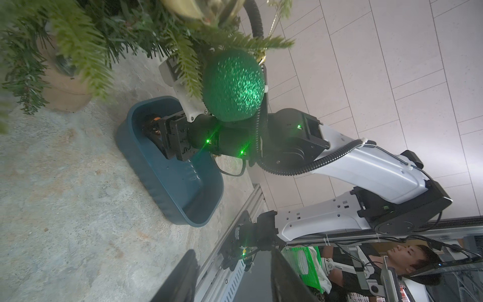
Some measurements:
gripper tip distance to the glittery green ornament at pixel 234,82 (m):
0.125
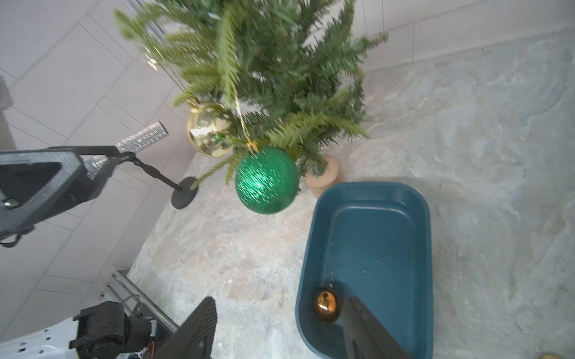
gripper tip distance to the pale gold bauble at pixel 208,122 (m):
0.184
